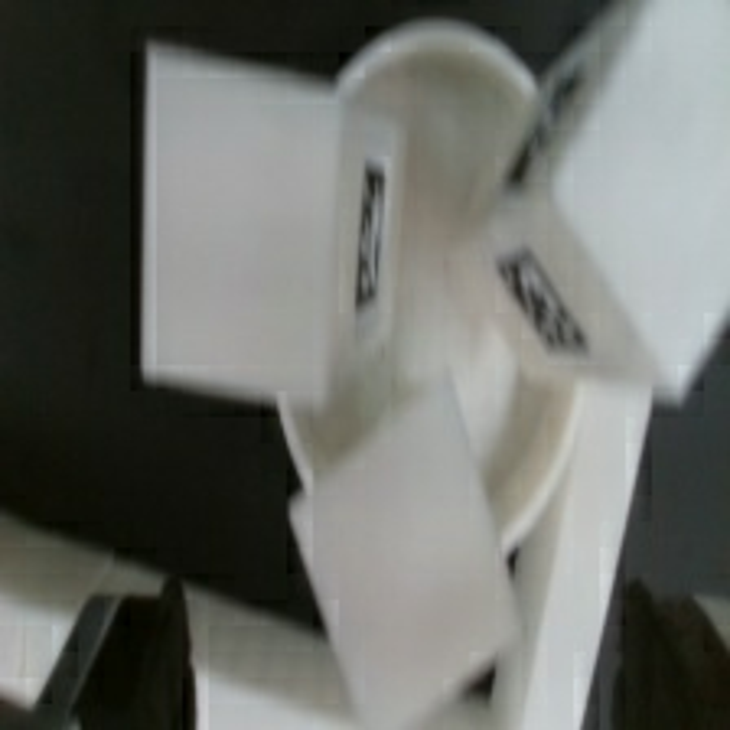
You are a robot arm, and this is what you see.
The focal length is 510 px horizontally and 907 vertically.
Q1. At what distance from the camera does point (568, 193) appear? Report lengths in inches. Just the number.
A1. 3.7

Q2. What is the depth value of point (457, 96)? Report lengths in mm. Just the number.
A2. 173

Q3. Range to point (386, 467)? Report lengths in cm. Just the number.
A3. 9.8

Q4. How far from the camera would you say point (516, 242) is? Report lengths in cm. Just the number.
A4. 11.8

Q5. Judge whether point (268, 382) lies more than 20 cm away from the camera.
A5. No.

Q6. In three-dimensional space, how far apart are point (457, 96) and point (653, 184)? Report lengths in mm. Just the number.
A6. 88

